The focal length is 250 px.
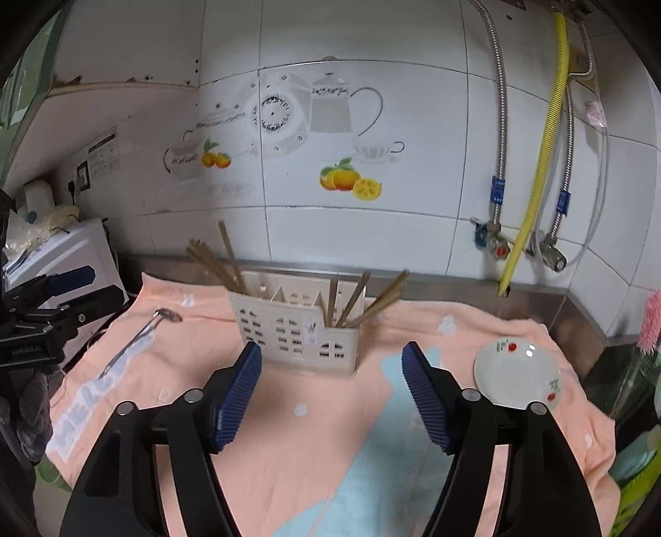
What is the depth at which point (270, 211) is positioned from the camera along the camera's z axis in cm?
42.8

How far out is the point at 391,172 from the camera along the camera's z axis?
360 mm

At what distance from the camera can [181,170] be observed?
0.408 metres

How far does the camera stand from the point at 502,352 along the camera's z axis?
0.379m

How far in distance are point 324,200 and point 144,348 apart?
444mm

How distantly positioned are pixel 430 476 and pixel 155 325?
0.569 metres

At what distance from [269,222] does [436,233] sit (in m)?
0.290

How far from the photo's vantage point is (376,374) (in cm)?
39.0

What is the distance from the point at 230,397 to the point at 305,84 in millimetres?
410

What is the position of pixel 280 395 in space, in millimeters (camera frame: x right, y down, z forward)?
(-74, 174, 354)

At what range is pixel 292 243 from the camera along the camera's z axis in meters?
0.455

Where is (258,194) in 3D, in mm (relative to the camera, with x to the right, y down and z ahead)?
(-124, -150, 415)

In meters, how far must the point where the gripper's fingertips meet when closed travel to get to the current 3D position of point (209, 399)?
0.070

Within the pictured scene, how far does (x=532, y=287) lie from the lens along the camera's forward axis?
39.0cm

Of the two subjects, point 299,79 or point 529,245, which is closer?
point 299,79

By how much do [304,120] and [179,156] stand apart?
260 millimetres

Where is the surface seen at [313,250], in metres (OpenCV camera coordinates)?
(-0.029, -0.054, 0.454)

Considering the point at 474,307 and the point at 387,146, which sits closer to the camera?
the point at 387,146

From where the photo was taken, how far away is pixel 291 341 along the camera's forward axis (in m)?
0.358

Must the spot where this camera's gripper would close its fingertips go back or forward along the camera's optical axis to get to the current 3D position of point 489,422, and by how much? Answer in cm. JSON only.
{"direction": "back", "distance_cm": 7.0}

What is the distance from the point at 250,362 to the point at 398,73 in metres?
0.405

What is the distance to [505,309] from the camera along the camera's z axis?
409mm

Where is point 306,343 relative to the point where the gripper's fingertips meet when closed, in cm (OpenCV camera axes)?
(-3.4, 5.3, 22.5)

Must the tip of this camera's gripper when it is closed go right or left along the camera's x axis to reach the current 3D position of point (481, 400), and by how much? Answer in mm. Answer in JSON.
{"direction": "right", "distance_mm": 52}

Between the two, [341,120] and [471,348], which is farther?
[471,348]
